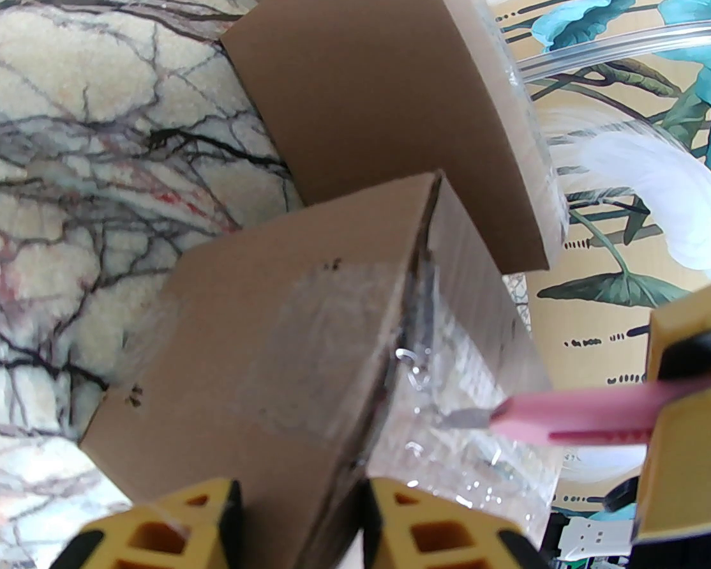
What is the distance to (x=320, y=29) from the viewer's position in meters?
0.228

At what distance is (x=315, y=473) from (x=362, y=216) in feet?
0.266

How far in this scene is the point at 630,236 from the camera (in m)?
0.663

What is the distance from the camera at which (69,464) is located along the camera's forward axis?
0.540ft

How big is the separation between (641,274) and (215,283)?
0.775 metres

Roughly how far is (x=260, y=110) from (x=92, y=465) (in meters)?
0.259

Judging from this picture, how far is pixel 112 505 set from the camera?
7.00 inches

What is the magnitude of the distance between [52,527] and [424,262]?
21.9 centimetres

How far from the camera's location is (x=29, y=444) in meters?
0.149

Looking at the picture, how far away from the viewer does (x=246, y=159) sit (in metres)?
0.279

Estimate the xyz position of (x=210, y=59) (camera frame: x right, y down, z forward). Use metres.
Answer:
(-0.099, -0.162, 0.261)

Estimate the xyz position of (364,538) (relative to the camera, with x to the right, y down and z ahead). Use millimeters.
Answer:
(4, 59, 86)

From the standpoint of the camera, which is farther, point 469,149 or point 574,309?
point 574,309

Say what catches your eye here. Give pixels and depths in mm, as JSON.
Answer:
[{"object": "pink utility knife", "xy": [574, 418], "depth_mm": 85}]

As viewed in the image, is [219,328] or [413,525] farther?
[219,328]

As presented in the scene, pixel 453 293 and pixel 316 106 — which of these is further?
pixel 316 106

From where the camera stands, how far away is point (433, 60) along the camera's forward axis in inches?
8.19

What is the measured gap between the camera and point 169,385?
15.1 centimetres
